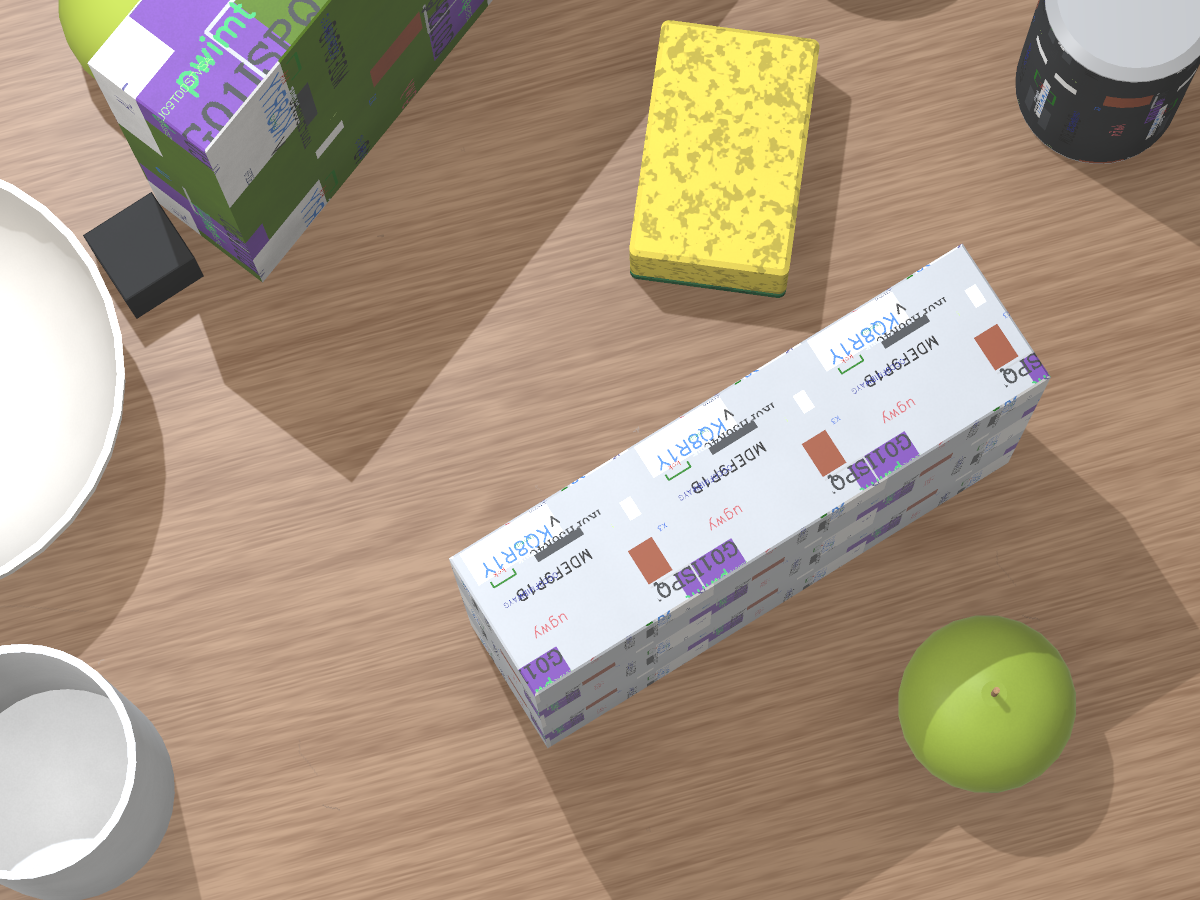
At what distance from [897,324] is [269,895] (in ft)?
1.123

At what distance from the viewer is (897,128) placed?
4.882 ft

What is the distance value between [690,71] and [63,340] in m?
0.268

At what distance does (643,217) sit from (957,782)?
0.819 feet

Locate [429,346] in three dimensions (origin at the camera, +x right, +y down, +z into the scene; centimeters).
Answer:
(-6.8, -4.1, 147.3)

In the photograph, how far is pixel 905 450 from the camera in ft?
4.258

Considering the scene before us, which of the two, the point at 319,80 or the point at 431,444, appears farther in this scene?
the point at 431,444

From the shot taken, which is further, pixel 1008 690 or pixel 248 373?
pixel 248 373

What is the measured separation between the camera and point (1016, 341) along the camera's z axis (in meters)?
1.305

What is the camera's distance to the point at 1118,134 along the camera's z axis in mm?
1438

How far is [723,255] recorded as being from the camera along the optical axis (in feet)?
4.714

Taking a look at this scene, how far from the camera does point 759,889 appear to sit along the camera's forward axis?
1431 mm

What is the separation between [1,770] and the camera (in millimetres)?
1439

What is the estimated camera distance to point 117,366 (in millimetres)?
1407

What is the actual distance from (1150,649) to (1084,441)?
0.283ft

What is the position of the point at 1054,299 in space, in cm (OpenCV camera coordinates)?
(18.1, -6.0, 147.4)
